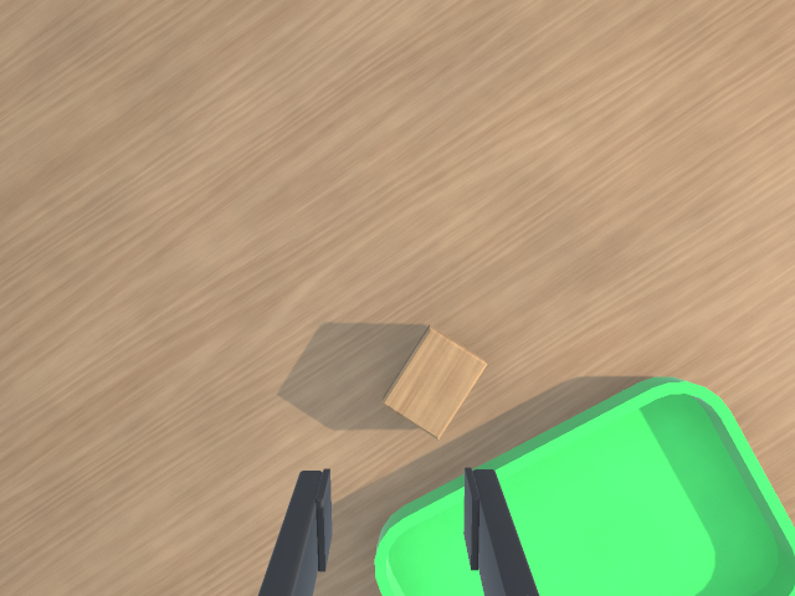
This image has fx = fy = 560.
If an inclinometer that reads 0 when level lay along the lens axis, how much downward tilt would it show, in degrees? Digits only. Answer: 87
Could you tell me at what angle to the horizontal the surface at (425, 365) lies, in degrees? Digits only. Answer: 0
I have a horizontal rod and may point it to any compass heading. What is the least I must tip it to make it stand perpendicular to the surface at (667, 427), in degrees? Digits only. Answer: 90
